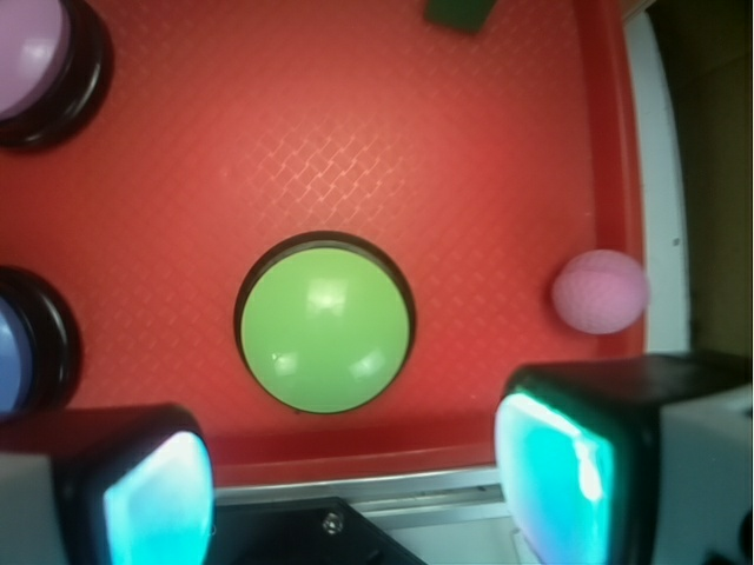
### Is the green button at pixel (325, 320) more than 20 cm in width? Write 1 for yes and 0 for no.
0

